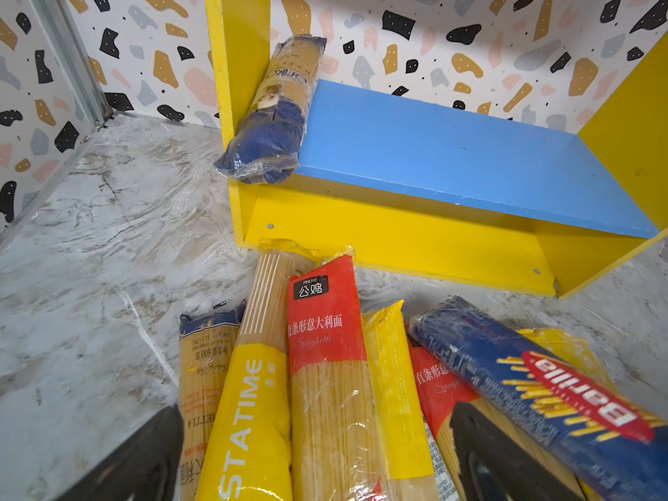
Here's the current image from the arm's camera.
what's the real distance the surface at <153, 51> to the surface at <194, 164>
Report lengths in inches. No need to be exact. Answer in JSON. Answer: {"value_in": 8}
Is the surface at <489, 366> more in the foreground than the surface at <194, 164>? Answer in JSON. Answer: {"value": true}
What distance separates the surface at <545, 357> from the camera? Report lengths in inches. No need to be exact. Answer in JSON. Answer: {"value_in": 11}
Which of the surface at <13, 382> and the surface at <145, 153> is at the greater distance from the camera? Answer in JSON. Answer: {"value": "surface at <145, 153>"}
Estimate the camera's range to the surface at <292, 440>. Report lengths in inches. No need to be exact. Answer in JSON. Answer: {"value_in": 9}
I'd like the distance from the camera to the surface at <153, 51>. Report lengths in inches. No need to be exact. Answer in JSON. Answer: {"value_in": 19}
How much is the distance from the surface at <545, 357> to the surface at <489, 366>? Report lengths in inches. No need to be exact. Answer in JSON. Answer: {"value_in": 2}
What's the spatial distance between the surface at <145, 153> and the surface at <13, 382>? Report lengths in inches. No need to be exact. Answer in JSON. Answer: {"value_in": 14}
